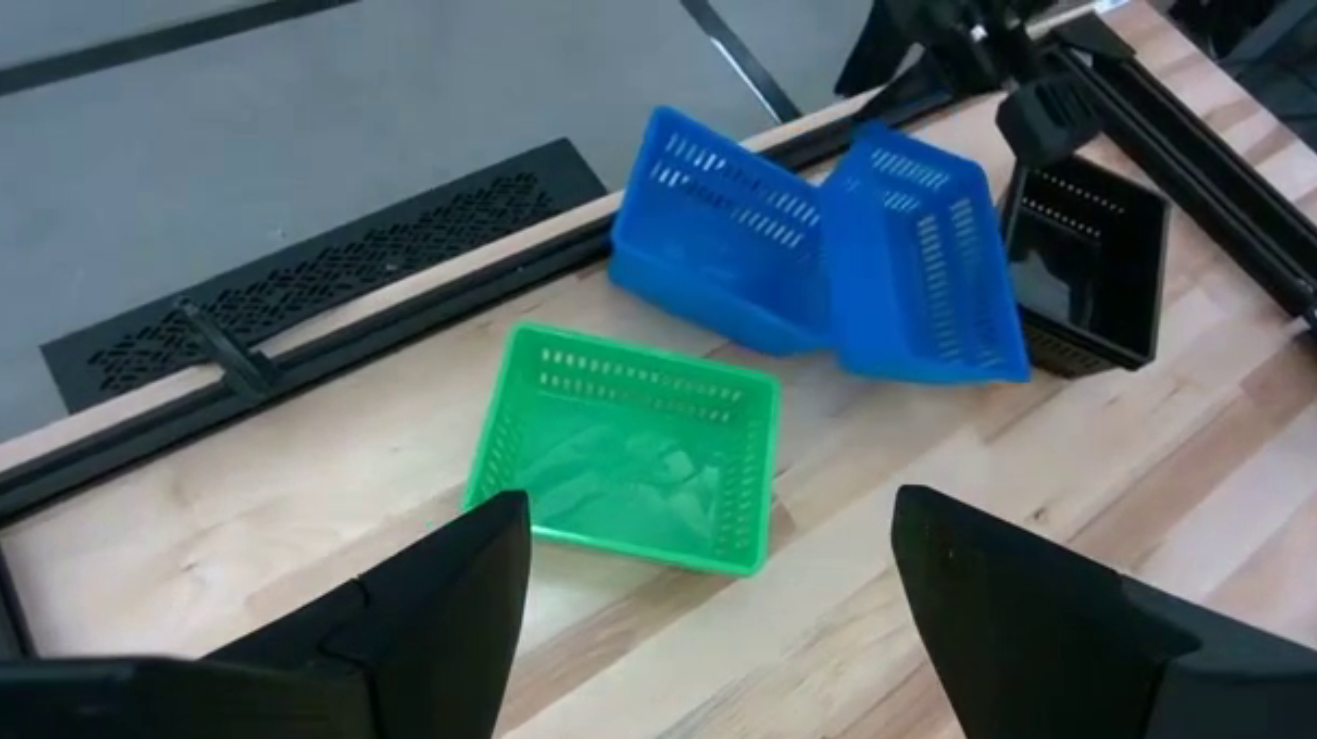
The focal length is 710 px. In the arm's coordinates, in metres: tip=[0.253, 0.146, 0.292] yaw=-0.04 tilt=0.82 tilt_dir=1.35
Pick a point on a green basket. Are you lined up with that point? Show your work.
Green basket: at (631, 444)
Where the gripper would land if it went straight down: (563, 678)
Gap right in the image ≈ 0.036 m
Gap up in the image ≈ 0.136 m
Image right, in the arm's axes = (cos(yaw), sin(yaw)) = (cos(-0.04), sin(-0.04)) = (0.999, -0.040)
Image up, in the arm's axes = (-sin(yaw), cos(yaw)) = (0.040, 0.999)
Move = gap right × image right + gap up × image up = 0.036 × (0.999, -0.040) + 0.136 × (0.040, 0.999) = (0.041, 0.134) m
Target = tip + move = (0.253, 0.146) + (0.041, 0.134) = (0.294, 0.280) m
Distance to move = √(0.041² + 0.134²) = 0.140 m
Lined up (within 0.02 m)? 0.140 ≥ 0.02, so no
